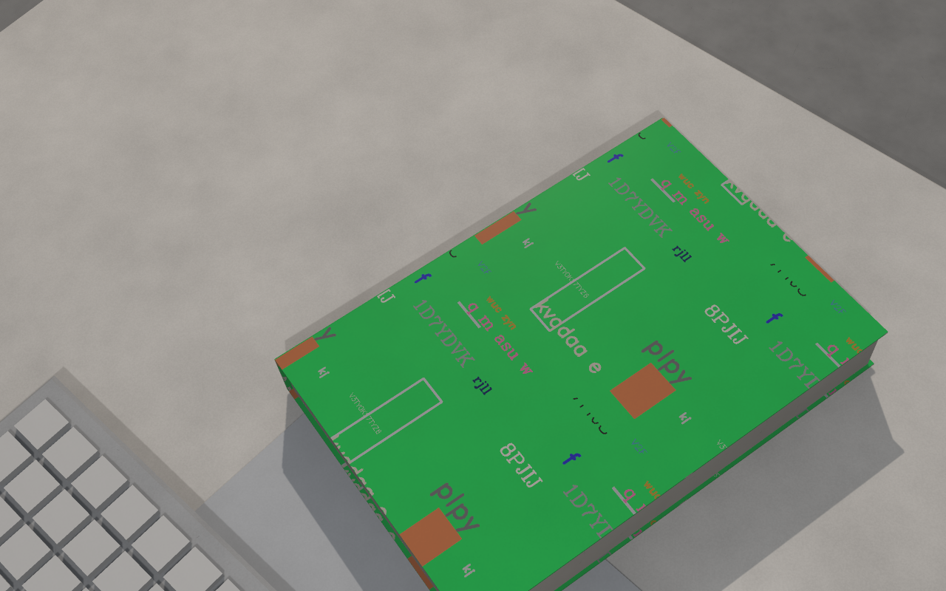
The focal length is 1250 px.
Where along the depth axis is the point at (460, 304), counting from the camera?
A) 114.0 centimetres
B) 34.0 centimetres
C) 50.9 centimetres
D) 76.2 centimetres

C

Give me the depth of the point at (925, 546).
A) 47.3 centimetres
B) 197.6 centimetres
C) 96.7 centimetres
D) 403.9 centimetres

A

Based on this photo, what's the distance between the book near (577, 369) and the point at (925, 546)?
A) 14.7 centimetres
B) 10.3 centimetres

A

Say which is more distant from the camera: the point at (760, 385) or the point at (364, 196).
A) the point at (364, 196)
B) the point at (760, 385)

A

Estimate depth: the book near (577, 369).
A) 107.5 centimetres
B) 235.9 centimetres
C) 49.0 centimetres

C

